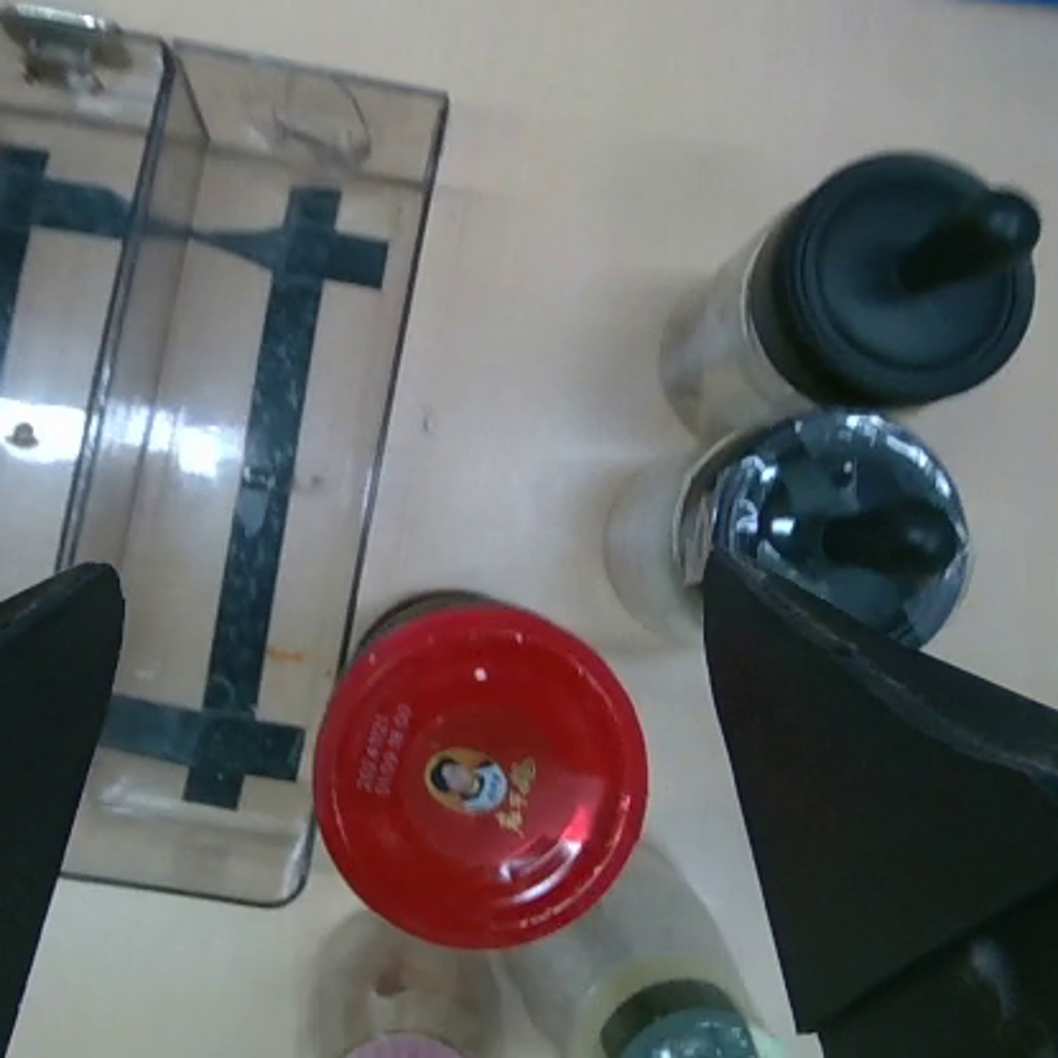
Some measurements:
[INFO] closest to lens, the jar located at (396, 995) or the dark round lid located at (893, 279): the dark round lid
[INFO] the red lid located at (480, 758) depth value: 19.2 cm
